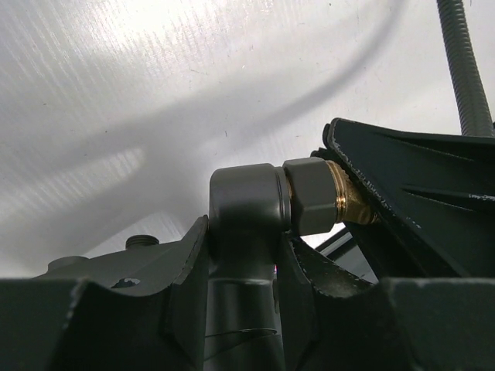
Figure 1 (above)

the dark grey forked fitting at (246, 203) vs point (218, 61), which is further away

Point (218, 61).

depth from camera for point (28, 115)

About 5.9 in.

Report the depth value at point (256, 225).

About 4.6 in.

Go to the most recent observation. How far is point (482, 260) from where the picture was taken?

About 3.8 in.

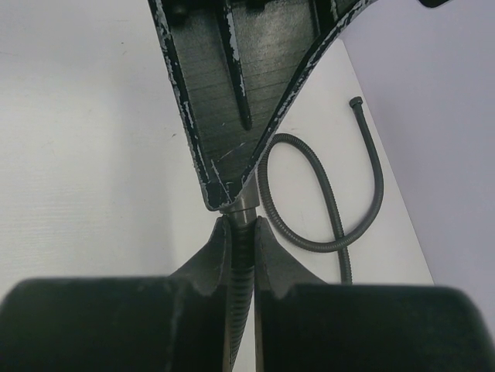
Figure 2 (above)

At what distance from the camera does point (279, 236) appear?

About 15.9 in.

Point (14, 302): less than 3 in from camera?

Yes.

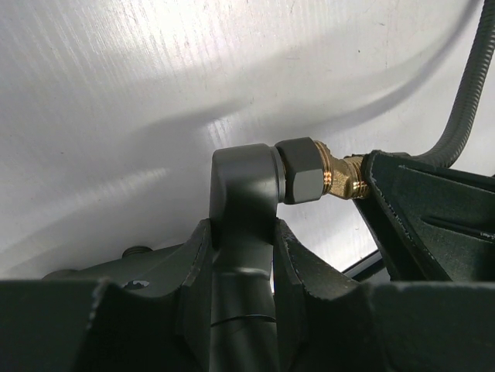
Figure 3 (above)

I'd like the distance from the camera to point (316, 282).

About 3.0 in.

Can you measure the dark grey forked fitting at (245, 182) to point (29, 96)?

About 4.0 in.

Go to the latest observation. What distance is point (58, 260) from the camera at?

About 6.8 in.

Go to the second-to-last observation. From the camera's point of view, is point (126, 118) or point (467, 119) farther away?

Point (467, 119).

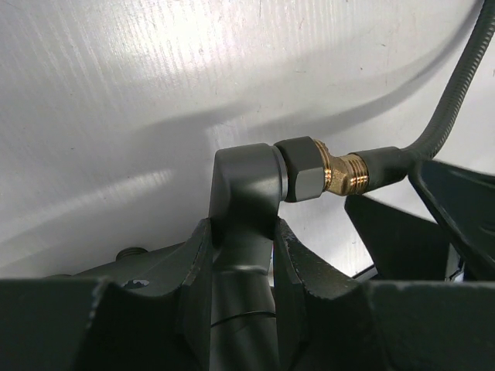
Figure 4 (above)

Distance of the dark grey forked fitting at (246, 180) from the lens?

About 4.7 in.

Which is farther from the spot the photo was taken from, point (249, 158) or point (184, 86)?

Point (184, 86).

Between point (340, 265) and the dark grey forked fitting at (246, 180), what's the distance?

About 8.9 in.

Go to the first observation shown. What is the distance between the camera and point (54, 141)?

About 6.3 in.

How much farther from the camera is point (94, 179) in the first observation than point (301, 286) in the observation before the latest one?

4.3 in.

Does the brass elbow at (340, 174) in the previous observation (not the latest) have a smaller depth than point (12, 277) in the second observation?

Yes.

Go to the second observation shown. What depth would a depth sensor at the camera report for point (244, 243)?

About 5.2 in.

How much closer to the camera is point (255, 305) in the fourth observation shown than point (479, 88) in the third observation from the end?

13.4 in.

